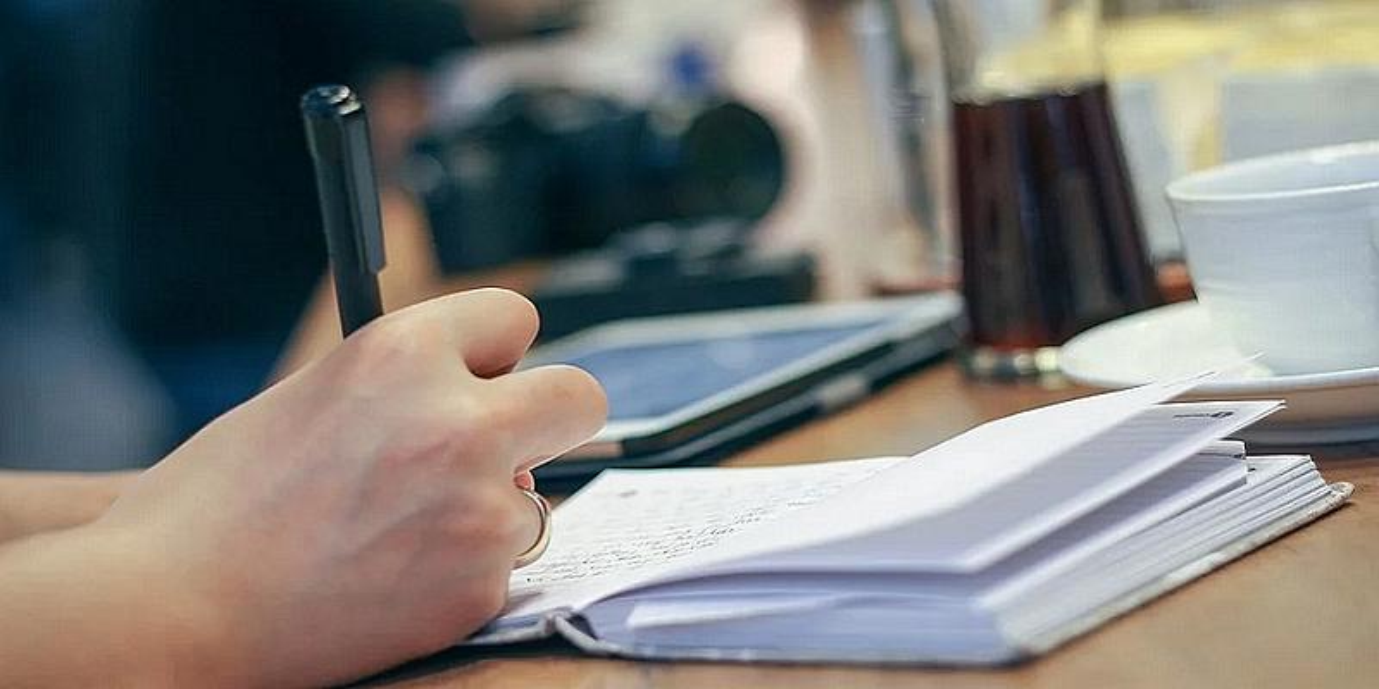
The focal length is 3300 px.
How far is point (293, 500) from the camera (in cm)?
94.8
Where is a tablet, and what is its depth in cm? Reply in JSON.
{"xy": [742, 372], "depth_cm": 128.7}
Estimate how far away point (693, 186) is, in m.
1.915
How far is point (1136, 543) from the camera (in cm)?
91.5
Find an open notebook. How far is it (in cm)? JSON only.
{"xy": [916, 540], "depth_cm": 88.2}
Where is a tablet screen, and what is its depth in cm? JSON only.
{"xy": [698, 367], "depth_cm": 132.3}
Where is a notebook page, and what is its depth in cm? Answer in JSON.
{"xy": [952, 472], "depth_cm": 91.4}
